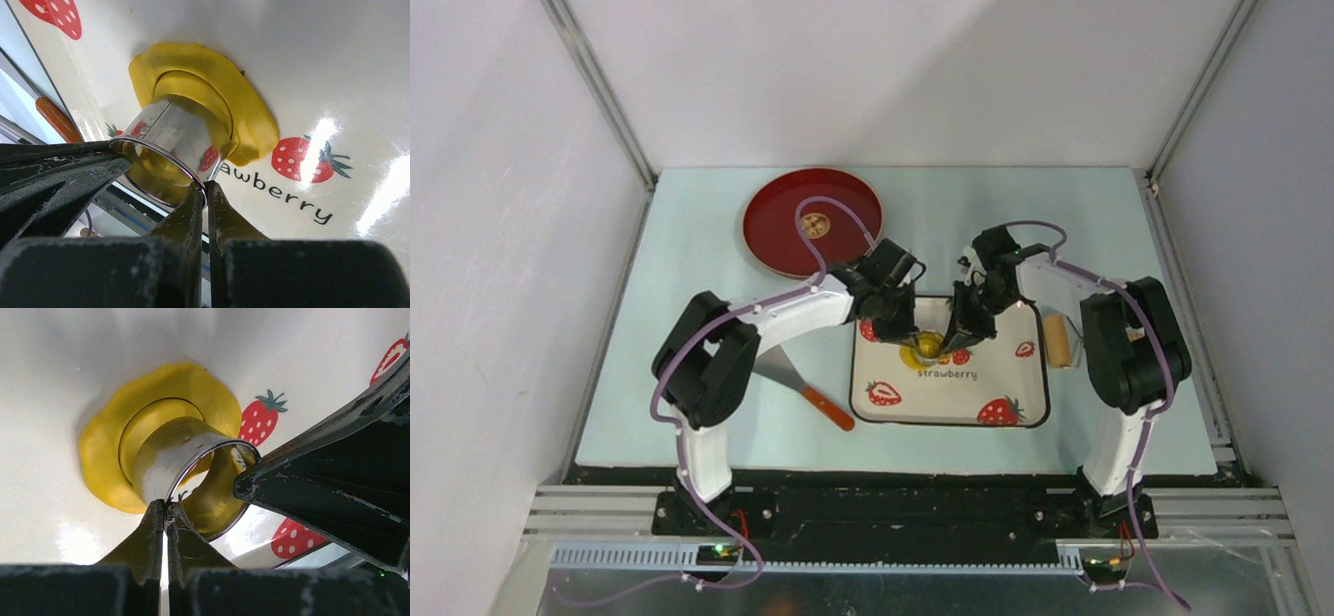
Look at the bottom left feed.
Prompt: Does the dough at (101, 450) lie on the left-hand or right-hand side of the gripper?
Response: left

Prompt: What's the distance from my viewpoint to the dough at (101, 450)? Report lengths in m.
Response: 0.163

